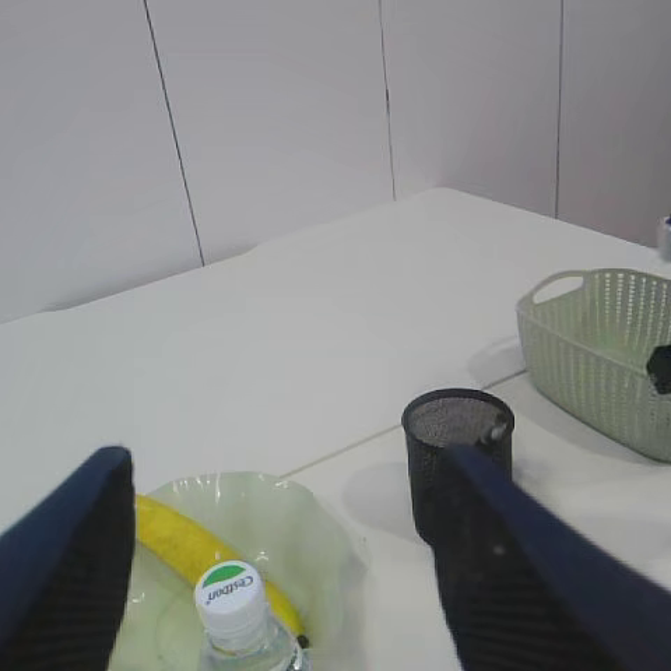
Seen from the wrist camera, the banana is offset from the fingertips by 80 mm left.
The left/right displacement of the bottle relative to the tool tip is 14 mm left.
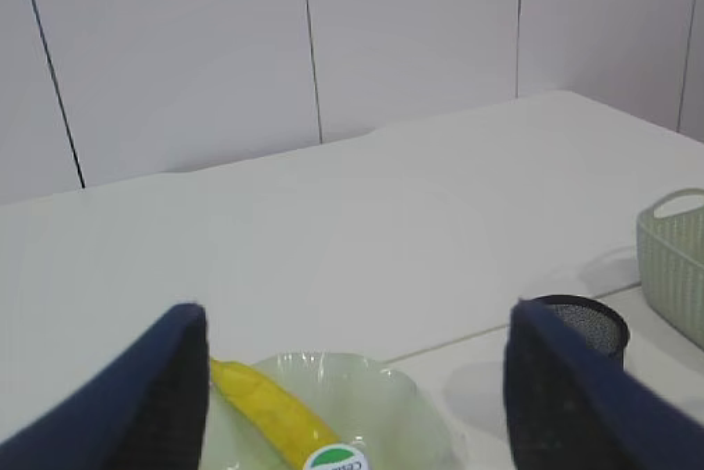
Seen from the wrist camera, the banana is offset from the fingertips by 47 mm left.
